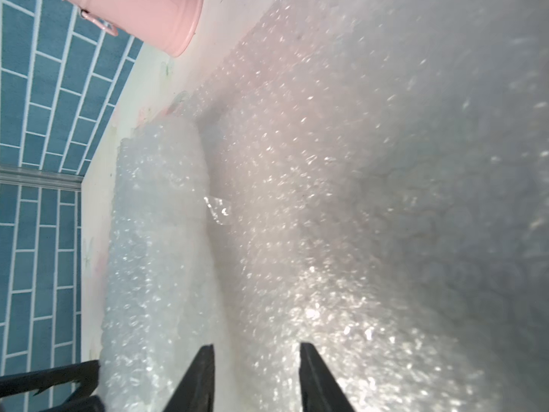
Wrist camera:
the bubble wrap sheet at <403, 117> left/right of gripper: Right.
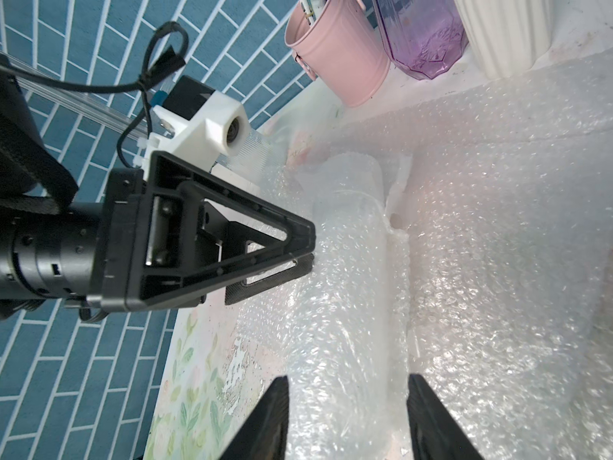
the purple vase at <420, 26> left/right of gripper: Right.
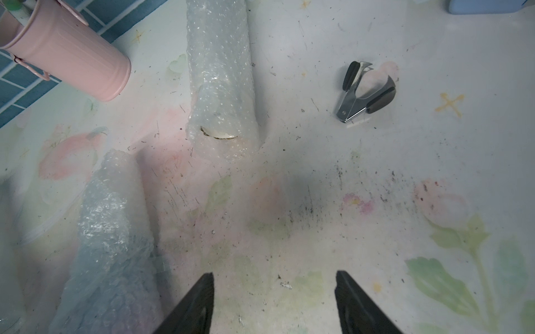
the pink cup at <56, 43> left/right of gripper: Left.
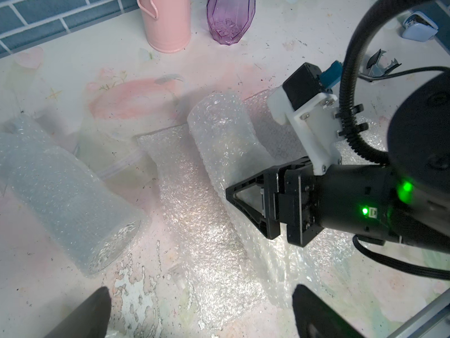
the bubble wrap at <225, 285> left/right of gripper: Right.
